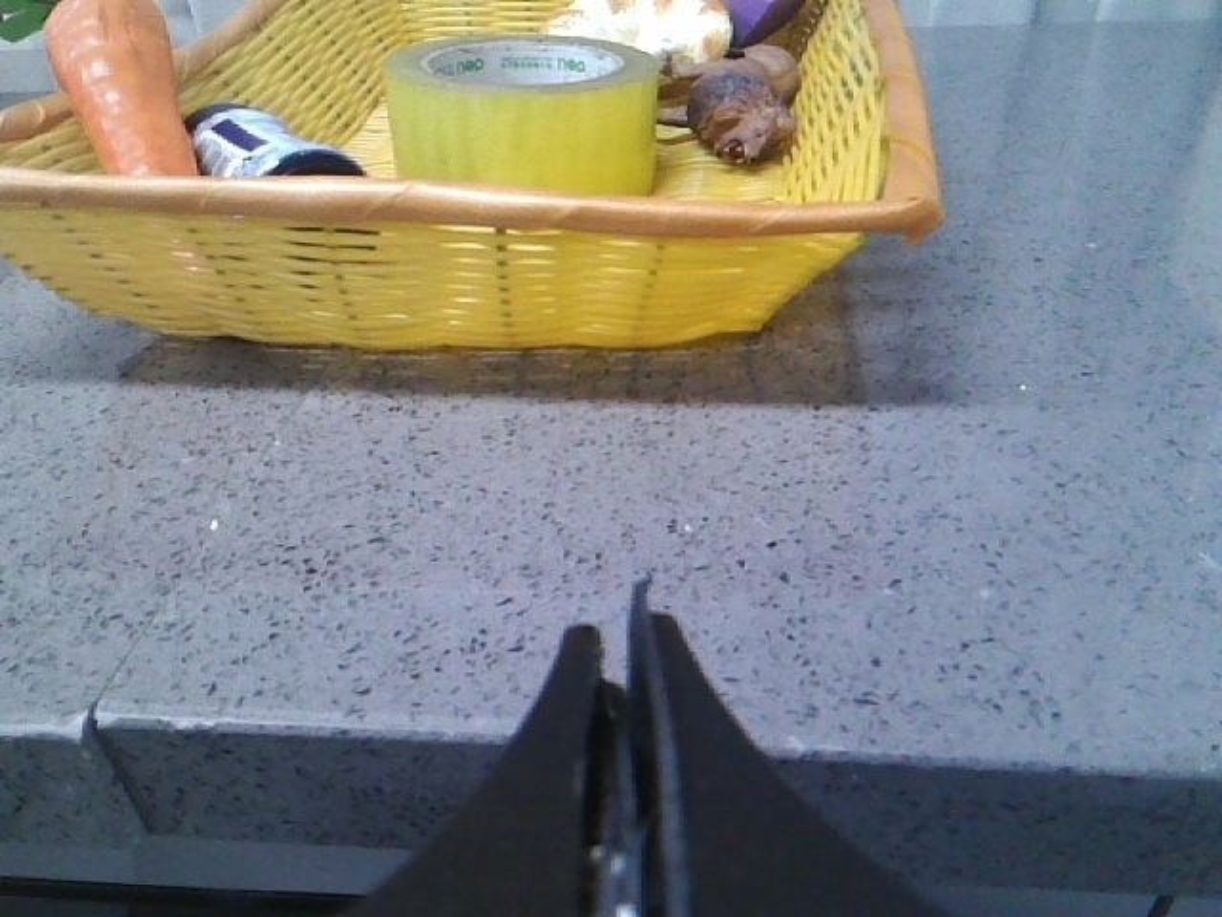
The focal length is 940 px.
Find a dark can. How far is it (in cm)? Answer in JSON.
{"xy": [260, 140], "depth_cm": 30.9}
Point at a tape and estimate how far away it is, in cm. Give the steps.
Location: (526, 113)
Edges: (388, 107), (655, 118)
Size in pixels = √((655 - 388)² + (118 - 107)²) = 267 px
Physical size ≈ 10.4 cm
Distance = focal length × physical size / size in pixels = 940 × 10.4 / 267 = 36.6 cm
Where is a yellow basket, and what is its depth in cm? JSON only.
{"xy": [478, 268], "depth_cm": 25.2}
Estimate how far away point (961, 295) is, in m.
0.319
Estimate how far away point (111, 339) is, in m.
0.316
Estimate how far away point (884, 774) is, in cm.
17.1
